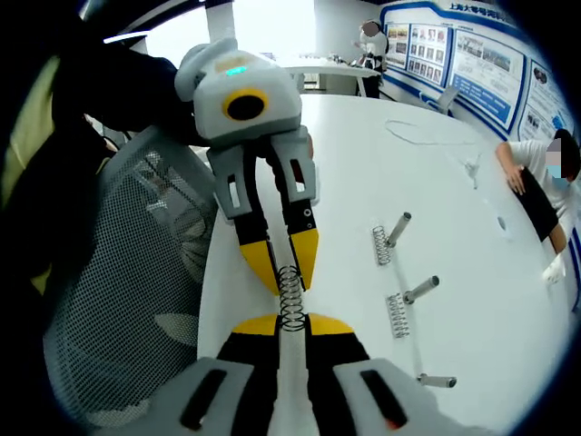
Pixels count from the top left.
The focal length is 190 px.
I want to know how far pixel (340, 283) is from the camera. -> Approximately 206 mm.
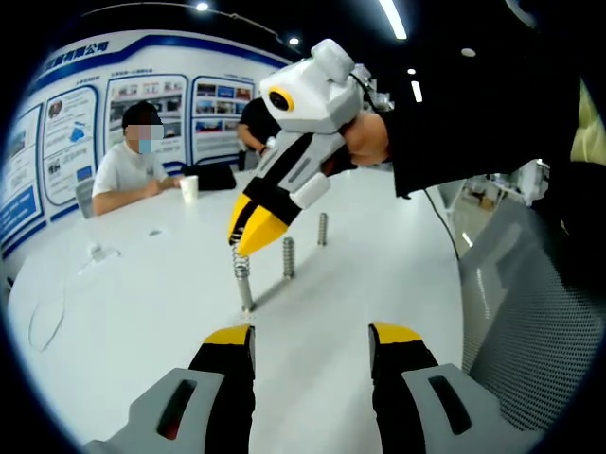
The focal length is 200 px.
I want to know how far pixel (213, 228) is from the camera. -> Approximately 414 mm.
